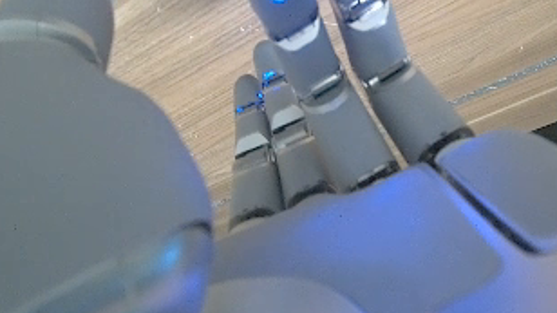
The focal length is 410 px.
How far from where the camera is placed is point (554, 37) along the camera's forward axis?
363 millimetres

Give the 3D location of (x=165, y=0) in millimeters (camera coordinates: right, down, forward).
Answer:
(-65, -83, 229)

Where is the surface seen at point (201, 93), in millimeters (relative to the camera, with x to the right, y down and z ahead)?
(-61, -48, 326)

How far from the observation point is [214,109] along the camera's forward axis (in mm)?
356

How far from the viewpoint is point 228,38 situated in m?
0.270

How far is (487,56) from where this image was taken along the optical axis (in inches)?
14.67

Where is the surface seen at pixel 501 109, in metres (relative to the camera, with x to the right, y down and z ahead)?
(0.294, -0.057, 0.512)

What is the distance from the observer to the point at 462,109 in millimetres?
480

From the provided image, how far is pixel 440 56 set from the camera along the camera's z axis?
0.354 m

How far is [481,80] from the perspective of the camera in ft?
1.367

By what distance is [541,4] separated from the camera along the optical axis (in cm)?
30.7

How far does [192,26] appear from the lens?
0.826 ft

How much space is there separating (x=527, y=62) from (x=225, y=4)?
331mm
